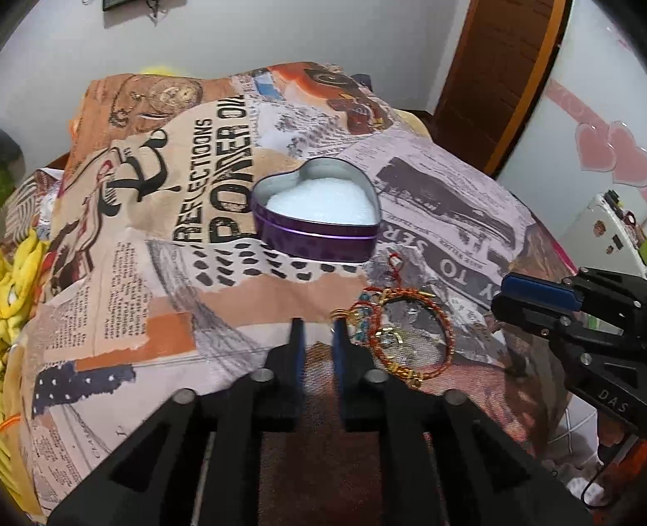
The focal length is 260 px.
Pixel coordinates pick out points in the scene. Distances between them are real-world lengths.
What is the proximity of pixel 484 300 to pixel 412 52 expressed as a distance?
1968 millimetres

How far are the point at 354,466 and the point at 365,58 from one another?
72.20 inches

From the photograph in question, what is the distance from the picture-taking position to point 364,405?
0.070 meters

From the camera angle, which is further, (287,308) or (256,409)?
(287,308)

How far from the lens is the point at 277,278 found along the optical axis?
163 mm

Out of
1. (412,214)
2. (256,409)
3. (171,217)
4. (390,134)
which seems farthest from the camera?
(390,134)

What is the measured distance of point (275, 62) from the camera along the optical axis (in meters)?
1.062

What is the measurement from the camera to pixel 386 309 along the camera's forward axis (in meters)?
0.165

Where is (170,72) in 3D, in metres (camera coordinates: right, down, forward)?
(-0.741, -0.926, 0.821)

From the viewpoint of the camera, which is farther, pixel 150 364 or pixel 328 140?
pixel 328 140

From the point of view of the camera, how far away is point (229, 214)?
0.652 feet

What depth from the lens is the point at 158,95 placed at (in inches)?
14.17

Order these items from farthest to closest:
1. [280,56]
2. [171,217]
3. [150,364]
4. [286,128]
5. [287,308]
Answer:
1. [280,56]
2. [286,128]
3. [171,217]
4. [287,308]
5. [150,364]

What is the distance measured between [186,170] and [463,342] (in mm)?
290

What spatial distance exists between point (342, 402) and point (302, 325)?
45 mm

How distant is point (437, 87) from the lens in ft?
5.343

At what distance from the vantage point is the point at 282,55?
3.411 ft

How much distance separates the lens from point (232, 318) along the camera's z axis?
0.403ft

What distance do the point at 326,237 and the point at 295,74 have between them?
2.020ft

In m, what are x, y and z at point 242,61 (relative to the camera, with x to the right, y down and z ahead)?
(-0.416, -1.035, 0.972)

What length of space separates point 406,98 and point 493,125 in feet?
2.381

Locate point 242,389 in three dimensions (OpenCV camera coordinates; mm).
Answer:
(-25, 39, 71)

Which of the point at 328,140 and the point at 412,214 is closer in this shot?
the point at 412,214
